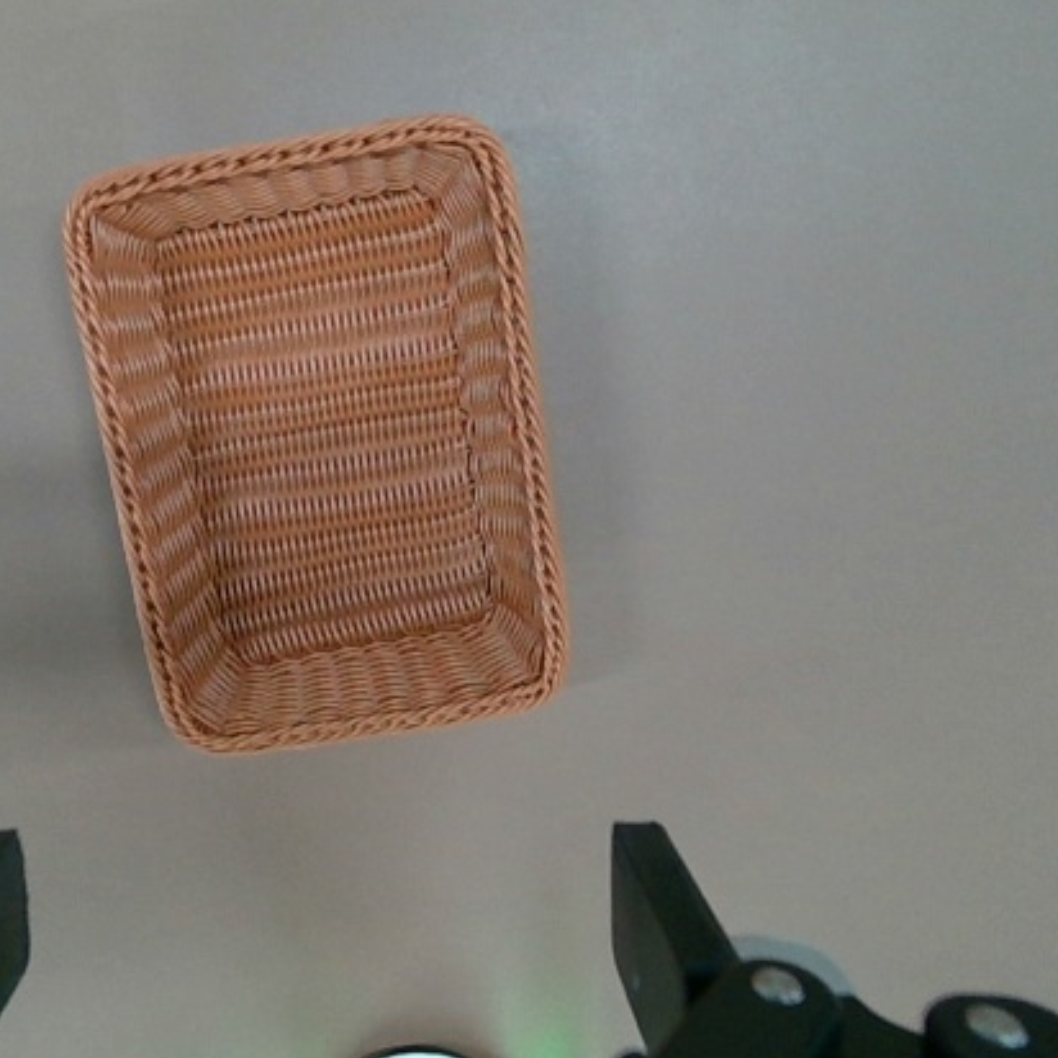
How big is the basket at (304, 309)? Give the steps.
Physical span ≈ 33.7 cm
Opposite edges: (277, 144), (377, 733)
Apparent span = sqrt((377 - 277)^2 + (733 - 144)^2) = 597 px
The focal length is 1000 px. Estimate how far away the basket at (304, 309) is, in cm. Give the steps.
Distance = focal length * physical span / apparent span = 1000 * 33.7 / 597 = 56.4 cm
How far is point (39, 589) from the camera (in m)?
0.64
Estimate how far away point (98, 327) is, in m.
0.54
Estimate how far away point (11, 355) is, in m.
0.61
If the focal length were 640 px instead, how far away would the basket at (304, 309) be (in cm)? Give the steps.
Distance = focal length * physical span / apparent span = 640 * 33.7 / 597 = 36.1 cm
